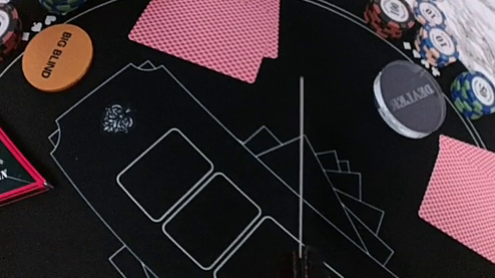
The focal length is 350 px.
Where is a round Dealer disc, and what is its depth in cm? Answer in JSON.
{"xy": [410, 102], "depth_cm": 24.0}
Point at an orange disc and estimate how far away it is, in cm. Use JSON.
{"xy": [58, 55], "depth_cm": 17.9}
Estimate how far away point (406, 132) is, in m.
0.231
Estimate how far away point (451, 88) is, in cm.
27.2
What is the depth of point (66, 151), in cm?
15.9
